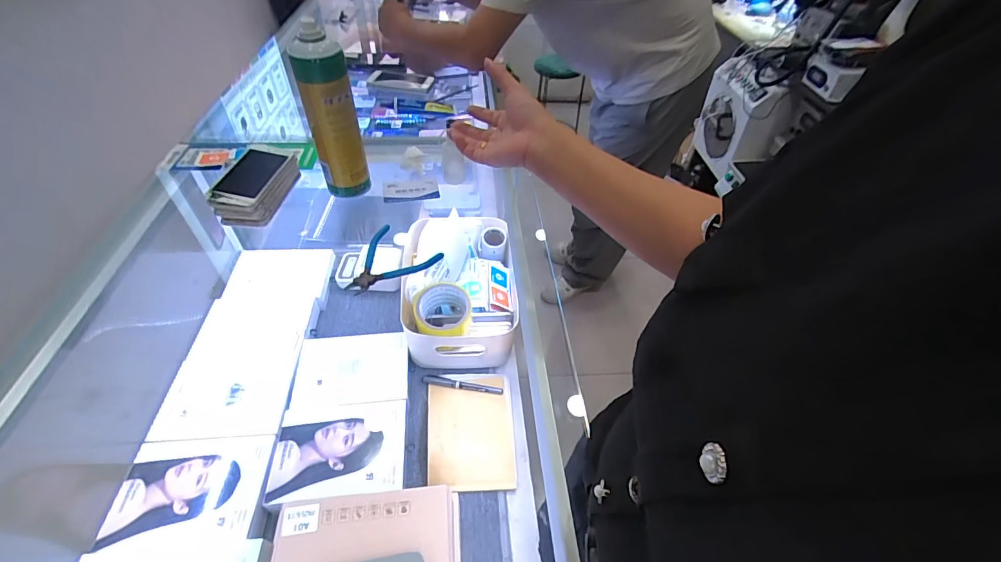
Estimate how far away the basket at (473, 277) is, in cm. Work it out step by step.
Opposite edges: (455, 208), (455, 369)
True size ≈ 30.2 cm
Size in pixels = 369 − 208 = 161 px
Focal length ≈ 420 px
Depth = focal length × true size / size in pixels = 420 × 30.2 / 161 = 78.8 cm
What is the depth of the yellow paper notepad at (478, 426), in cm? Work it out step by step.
Opposite edges: (472, 374), (472, 491)
True size ≈ 18.8 cm
Size in pixels = 491 − 374 = 117 px
Depth = focal length × true size / size in pixels = 420 × 18.8 / 117 = 67.5 cm
